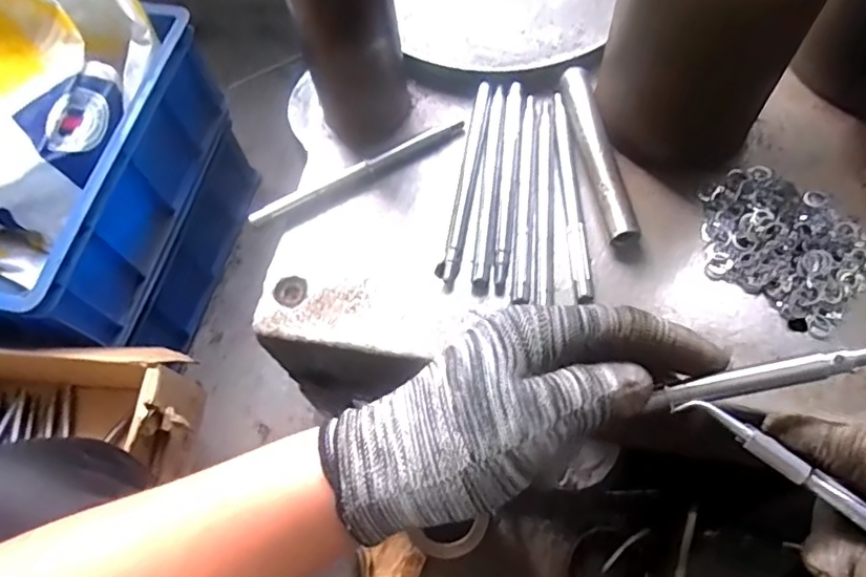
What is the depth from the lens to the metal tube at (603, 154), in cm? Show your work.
Edge pixels: (567, 68), (626, 240)
Physical size across the line of sight ≈ 12.6 cm
Size in the image = √((626 − 567)² + (240 − 68)²) = 182 px
Focal length ≈ 620 px
Depth = focal length × physical size ÷ size in the image = 620 × 12.6 ÷ 182 = 42.9 cm
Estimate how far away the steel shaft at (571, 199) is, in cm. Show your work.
Edge pixels: (559, 95), (584, 303)
Physical size across the line of sight ≈ 14.3 cm
Size in the image = √((584 − 559)² + (303 − 95)²) = 209 px
Depth = focal length × physical size ÷ size in the image = 620 × 14.3 ÷ 209 = 42.4 cm
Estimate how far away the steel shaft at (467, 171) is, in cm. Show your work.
Edge pixels: (488, 85), (445, 282)
Physical size across the line of sight ≈ 14.0 cm
Size in the image = √((488 − 445)² + (282 − 85)²) = 202 px
Depth = focal length × physical size ÷ size in the image = 620 × 14.0 ÷ 202 = 43.0 cm
